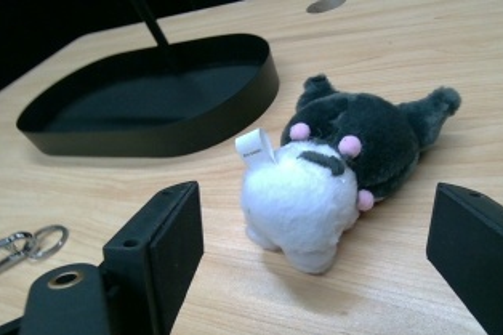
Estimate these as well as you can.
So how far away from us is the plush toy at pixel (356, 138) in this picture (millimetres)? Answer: ~156 millimetres
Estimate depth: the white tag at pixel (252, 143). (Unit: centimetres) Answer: ~14.4 centimetres
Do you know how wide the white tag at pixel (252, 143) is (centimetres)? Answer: ~1.3 centimetres
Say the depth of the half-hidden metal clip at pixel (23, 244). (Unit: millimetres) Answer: ~257 millimetres
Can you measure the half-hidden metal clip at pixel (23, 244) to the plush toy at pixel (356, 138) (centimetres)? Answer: ~25.6 centimetres
